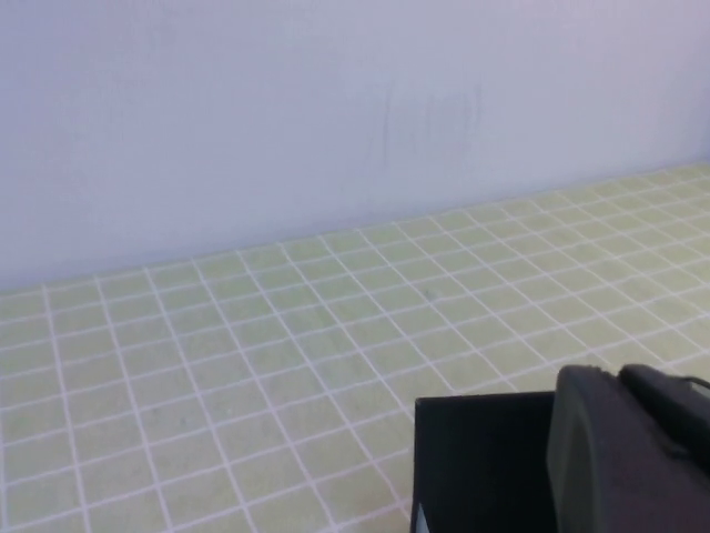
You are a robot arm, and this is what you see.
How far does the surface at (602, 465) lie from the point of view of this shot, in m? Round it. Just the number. 0.08
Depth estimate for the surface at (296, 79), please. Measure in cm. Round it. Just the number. 66
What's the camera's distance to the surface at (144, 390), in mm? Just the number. 528
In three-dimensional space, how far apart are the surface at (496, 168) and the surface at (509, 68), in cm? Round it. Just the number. 12
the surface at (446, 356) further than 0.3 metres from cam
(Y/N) Y
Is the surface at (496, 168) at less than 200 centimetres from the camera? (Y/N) Y
